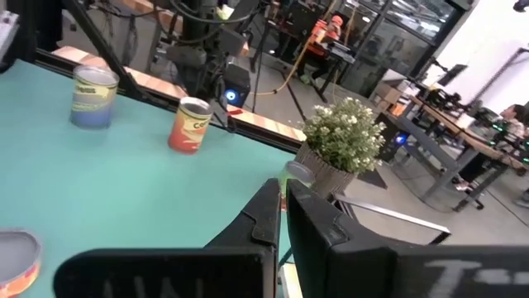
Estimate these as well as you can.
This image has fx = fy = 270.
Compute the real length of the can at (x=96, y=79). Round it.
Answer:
0.11 metres
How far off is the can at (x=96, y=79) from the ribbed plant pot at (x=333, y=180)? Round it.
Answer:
0.48 metres
